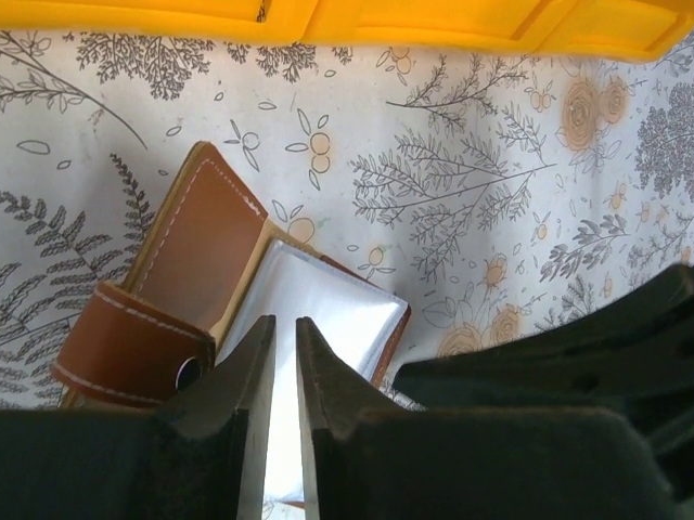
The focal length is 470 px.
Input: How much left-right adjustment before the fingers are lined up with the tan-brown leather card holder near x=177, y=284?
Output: Left: 0.031 m.
